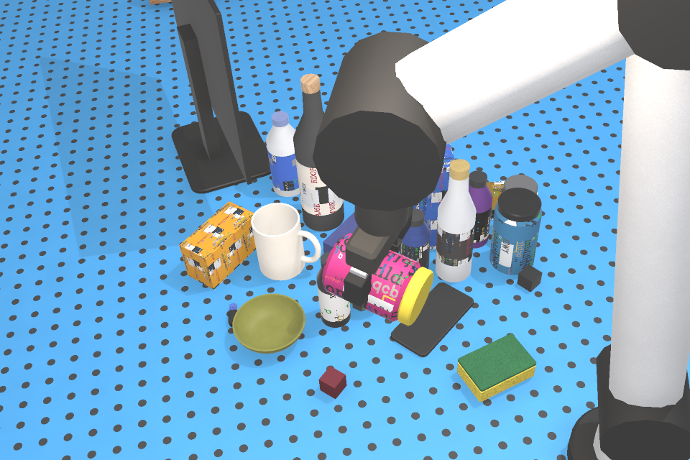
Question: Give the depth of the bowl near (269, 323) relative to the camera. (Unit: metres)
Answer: around 1.28 m

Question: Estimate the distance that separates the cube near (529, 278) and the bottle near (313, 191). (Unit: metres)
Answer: around 0.39 m

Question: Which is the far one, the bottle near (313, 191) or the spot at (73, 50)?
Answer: the spot at (73, 50)

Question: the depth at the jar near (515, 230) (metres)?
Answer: around 1.25 m

